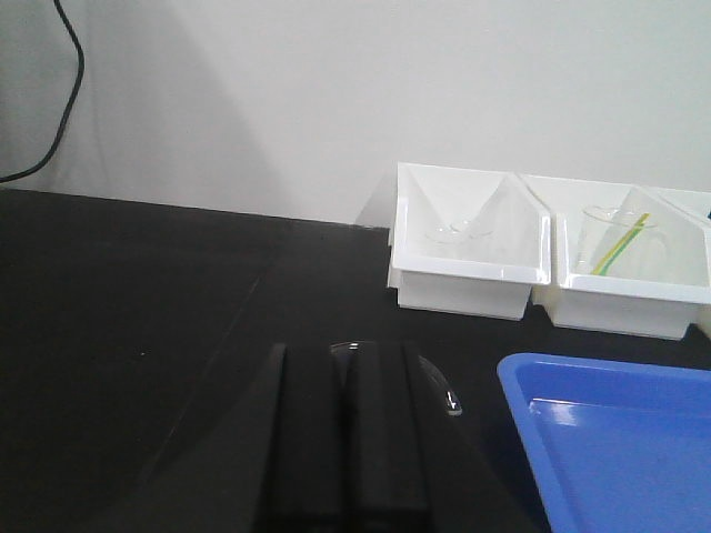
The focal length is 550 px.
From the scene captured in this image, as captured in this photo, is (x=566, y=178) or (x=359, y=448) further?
(x=566, y=178)

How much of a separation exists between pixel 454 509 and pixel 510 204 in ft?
2.053

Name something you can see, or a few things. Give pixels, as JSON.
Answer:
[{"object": "glass", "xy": [444, 392]}]

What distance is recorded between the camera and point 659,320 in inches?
21.71

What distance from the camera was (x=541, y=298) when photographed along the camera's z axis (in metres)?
0.594

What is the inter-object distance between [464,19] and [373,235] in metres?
0.315

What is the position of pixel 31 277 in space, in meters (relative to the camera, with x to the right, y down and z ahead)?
(-0.332, 0.037, 0.587)

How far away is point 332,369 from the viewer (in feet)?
0.342

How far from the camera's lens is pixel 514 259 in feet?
1.911

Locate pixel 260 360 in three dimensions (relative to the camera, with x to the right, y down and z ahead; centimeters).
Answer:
(-7.1, 10.2, 47.2)

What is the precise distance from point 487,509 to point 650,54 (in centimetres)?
80.9

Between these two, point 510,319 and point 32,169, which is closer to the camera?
point 510,319

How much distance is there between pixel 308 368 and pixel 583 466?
347 millimetres

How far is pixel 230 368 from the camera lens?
1.502 feet

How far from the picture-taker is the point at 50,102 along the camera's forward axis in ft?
2.685

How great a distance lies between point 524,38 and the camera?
730mm

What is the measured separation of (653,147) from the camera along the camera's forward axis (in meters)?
0.761

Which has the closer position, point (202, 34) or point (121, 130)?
point (202, 34)
